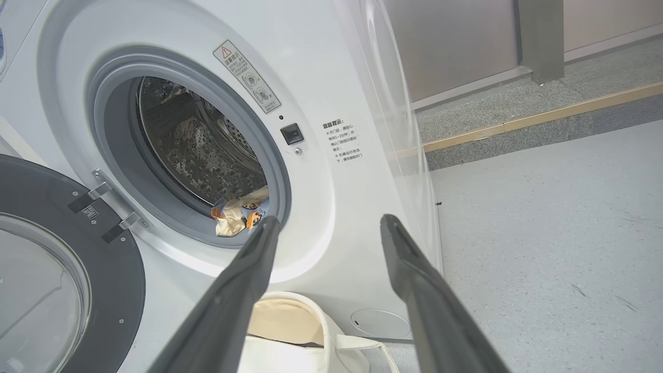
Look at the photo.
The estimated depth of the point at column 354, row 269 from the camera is 0.382 m.
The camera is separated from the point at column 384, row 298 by 0.406 m.
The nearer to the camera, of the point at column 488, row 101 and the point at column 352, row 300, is the point at column 352, row 300.
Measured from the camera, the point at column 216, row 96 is 0.288 m away.
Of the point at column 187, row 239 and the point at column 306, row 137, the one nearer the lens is the point at column 306, row 137.
